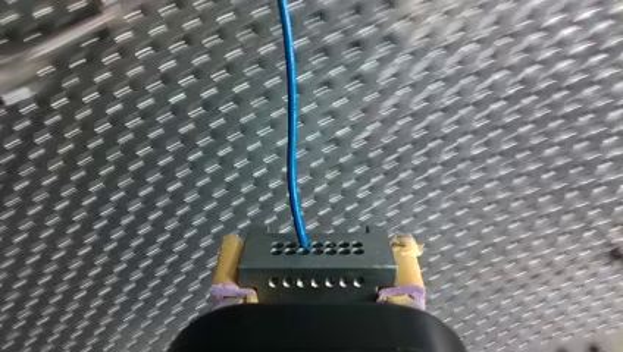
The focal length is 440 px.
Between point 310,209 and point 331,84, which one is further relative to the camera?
point 310,209

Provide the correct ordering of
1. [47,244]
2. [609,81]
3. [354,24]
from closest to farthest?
[354,24]
[609,81]
[47,244]

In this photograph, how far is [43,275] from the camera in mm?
325

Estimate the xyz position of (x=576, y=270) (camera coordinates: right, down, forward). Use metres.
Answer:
(0.201, 0.063, 0.338)

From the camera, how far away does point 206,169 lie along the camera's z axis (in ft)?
0.945

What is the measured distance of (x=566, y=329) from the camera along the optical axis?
14.53 inches

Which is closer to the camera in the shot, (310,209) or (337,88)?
(337,88)

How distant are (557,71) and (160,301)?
1.046ft

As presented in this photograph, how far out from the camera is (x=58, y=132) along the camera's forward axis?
0.271 metres

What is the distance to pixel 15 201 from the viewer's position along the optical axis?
0.292 metres

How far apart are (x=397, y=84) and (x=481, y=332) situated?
0.752ft

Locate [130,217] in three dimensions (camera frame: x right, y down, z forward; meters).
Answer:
(-0.126, 0.020, 0.304)

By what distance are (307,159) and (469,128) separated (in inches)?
4.06

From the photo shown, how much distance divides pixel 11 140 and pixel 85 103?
0.056m

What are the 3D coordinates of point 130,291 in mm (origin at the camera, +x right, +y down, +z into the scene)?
(-140, 78, 339)

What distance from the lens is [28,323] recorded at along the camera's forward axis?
13.76 inches

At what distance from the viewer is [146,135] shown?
0.900 ft

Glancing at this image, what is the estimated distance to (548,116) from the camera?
276 millimetres

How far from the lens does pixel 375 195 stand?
299mm

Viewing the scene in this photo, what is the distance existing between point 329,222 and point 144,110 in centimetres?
14.0

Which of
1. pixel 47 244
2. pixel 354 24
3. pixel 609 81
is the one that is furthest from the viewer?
pixel 47 244

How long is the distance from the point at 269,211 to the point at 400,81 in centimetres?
12.2

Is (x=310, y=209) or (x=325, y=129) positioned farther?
(x=310, y=209)
